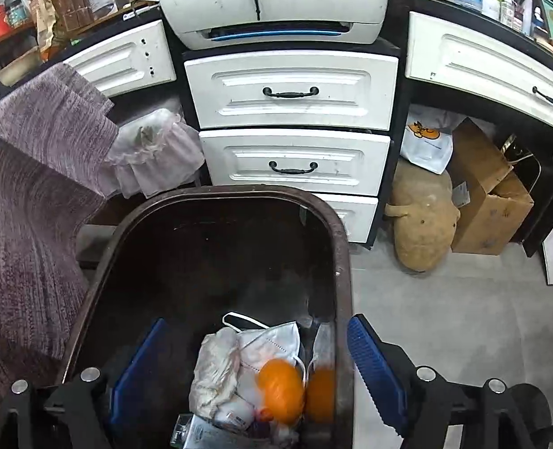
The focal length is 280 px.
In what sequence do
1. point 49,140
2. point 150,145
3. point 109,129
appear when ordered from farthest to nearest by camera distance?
point 150,145 > point 109,129 > point 49,140

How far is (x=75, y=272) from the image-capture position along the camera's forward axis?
201 millimetres

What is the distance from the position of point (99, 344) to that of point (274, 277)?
217 mm

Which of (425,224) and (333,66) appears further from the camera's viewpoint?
(425,224)

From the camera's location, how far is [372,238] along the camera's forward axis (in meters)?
0.78

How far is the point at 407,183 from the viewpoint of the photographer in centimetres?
71.7

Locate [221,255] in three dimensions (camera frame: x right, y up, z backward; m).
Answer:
(-0.065, -0.037, -0.319)

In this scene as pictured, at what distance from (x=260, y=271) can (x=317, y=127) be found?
0.38 meters

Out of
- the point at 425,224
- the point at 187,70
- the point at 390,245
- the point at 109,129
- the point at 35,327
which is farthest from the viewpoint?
the point at 390,245

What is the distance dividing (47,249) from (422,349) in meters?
0.80

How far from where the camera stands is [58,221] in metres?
0.20

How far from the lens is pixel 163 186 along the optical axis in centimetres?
68.7

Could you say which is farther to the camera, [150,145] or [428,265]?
[428,265]

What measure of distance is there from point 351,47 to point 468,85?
267 millimetres

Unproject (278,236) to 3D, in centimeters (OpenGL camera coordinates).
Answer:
(0.2, -1.2, -28.4)

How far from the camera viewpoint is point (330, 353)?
0.560ft

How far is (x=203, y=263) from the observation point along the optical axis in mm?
327

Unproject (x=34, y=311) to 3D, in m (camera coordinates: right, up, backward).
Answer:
(-0.174, -0.058, -0.132)

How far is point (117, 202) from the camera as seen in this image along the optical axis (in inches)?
30.63

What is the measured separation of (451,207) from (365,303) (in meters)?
0.38

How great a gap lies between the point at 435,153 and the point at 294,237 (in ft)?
2.18

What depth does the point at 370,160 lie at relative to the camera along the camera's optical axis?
59.7cm
